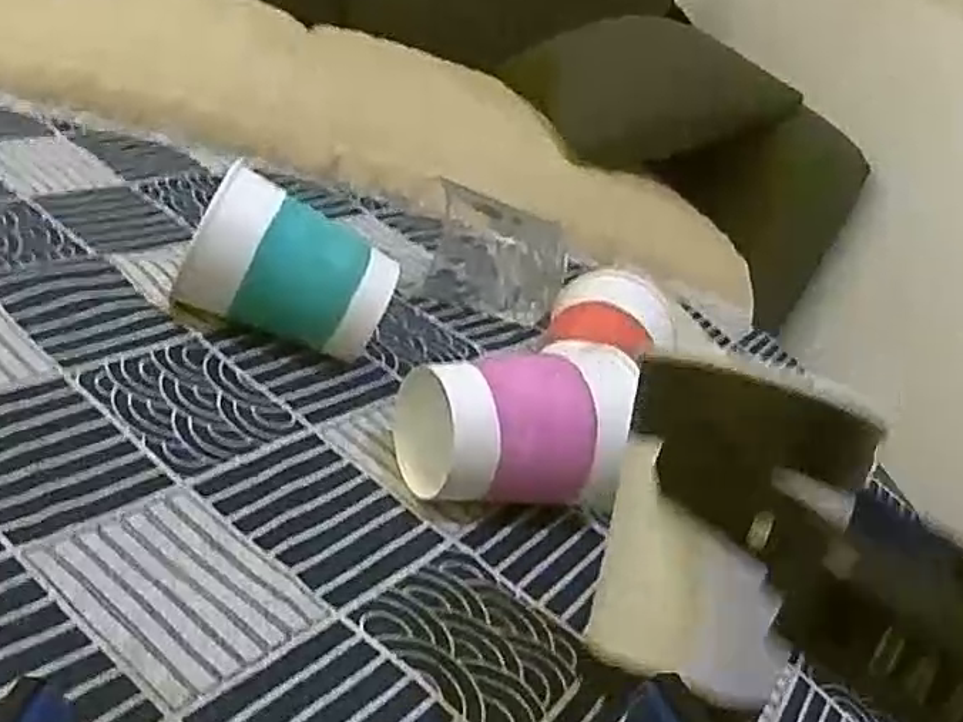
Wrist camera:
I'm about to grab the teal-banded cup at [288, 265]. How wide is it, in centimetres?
~6.2 cm.
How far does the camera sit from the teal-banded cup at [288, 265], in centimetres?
~38.1 cm.
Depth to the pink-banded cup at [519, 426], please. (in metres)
~0.337 m.
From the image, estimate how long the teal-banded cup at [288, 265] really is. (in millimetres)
~92 mm.
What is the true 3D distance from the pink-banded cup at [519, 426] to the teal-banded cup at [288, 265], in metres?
~0.126 m.
